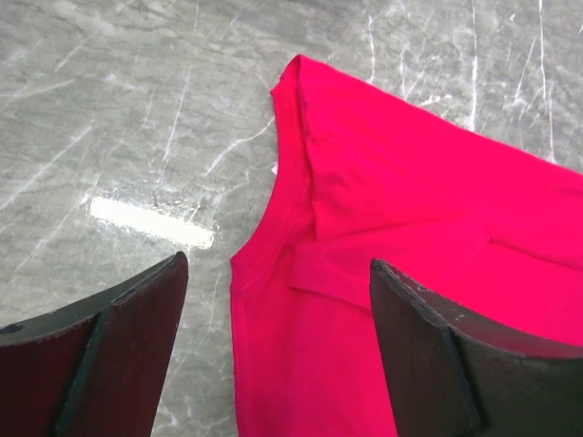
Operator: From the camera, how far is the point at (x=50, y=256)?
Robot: About 0.266 meters.
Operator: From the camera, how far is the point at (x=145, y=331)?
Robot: About 0.108 meters.
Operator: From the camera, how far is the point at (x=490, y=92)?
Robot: About 0.409 meters.
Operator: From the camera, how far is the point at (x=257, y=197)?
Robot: About 0.316 meters.
